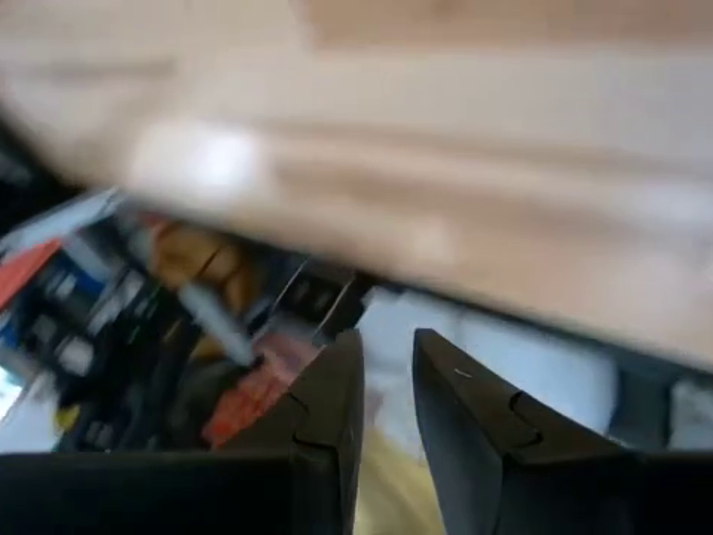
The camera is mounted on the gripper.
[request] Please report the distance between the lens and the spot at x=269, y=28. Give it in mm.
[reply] Estimated at 204 millimetres.
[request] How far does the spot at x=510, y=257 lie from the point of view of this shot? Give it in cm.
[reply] That's 23.8 centimetres.
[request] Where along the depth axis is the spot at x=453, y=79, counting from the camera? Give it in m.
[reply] That's 0.172 metres.
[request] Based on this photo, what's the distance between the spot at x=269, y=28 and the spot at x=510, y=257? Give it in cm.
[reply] Estimated: 15.3 centimetres.
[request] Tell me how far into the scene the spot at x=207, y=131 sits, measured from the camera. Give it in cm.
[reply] 31.7 centimetres or so.
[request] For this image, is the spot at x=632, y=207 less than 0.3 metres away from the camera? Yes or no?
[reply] yes
